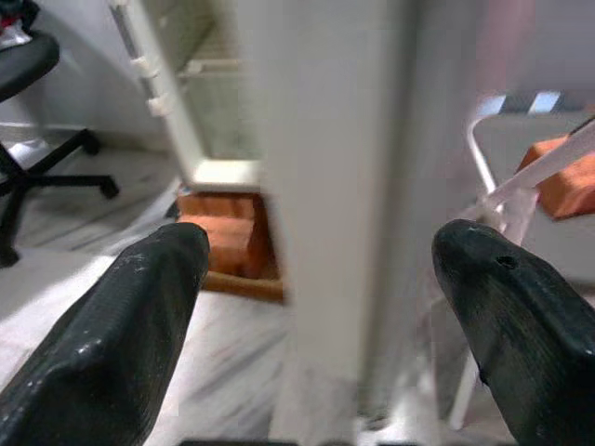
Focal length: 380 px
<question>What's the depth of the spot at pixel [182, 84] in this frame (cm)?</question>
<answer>approx. 78.8 centimeters</answer>
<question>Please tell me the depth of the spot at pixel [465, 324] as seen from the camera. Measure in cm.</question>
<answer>approx. 8.6 centimeters</answer>
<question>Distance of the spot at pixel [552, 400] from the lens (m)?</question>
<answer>approx. 0.060 meters</answer>
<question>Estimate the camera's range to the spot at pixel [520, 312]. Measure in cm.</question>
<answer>approx. 6.6 centimeters</answer>
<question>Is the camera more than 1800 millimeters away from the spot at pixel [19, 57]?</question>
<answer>no</answer>
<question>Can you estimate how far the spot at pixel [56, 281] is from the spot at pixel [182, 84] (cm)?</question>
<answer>approx. 66.3 centimeters</answer>
